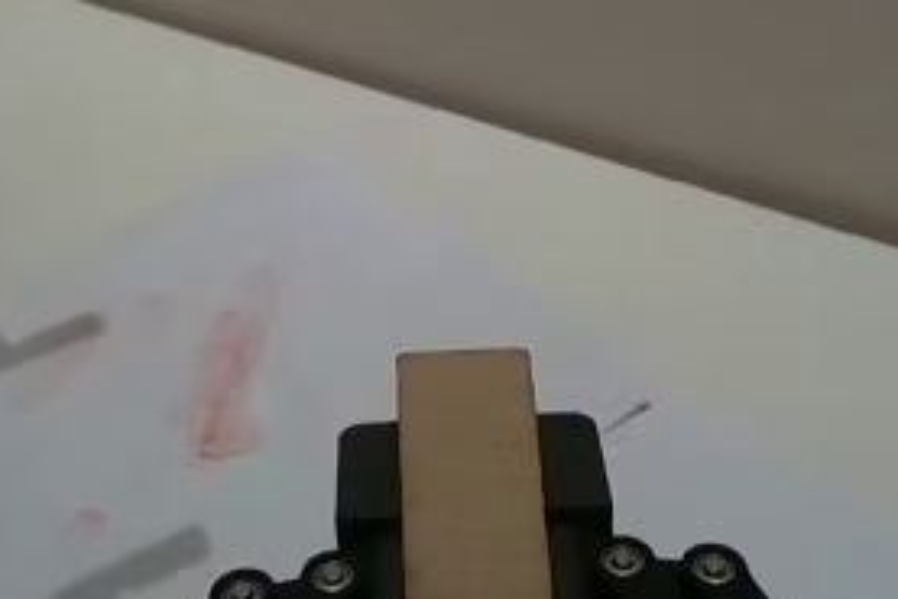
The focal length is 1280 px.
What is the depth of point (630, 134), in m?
0.405
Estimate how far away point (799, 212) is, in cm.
38.9
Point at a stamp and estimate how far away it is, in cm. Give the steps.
Location: (471, 522)
Endpoints: (404, 537), (550, 532)
Span in pixels = sqrt((550 - 404)^2 + (537 - 532)^2) = 146 px
Actual span: about 1.7 cm
Distance from the camera = focal length * actual span / span in pixels = 1280 * 1.7 / 146 = 14.9 cm
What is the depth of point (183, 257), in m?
0.393
